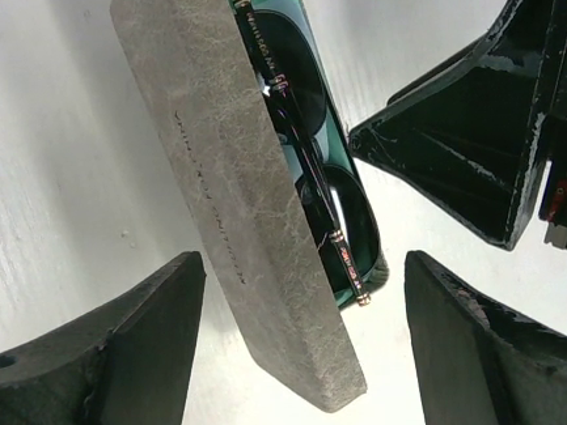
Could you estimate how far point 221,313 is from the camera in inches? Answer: 9.5 inches, roughly.
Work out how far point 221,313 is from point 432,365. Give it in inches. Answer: Somewhere around 5.6 inches.
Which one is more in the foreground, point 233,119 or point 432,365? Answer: Point 432,365 is closest.
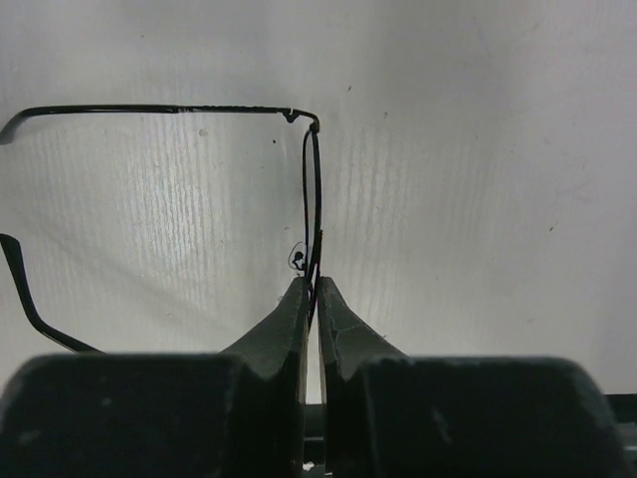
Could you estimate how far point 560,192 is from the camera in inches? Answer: 7.8 inches, roughly.
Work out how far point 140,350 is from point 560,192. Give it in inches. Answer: Somewhere around 9.3 inches.
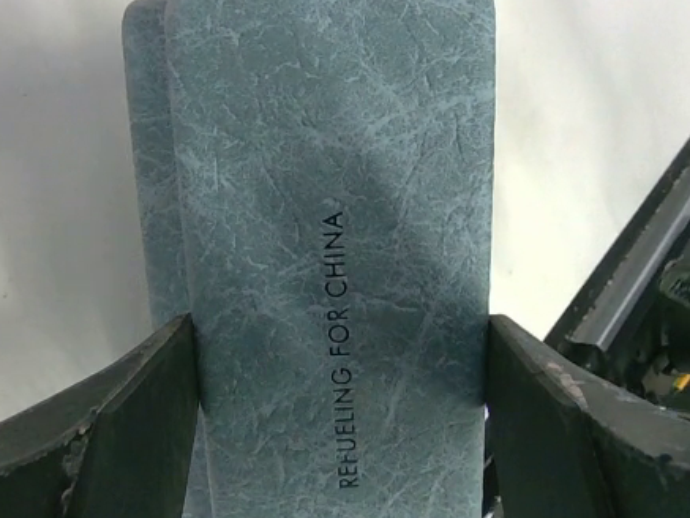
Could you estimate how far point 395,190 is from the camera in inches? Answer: 4.8 inches, roughly.
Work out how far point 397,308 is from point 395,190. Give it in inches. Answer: Somewhere around 1.0 inches.
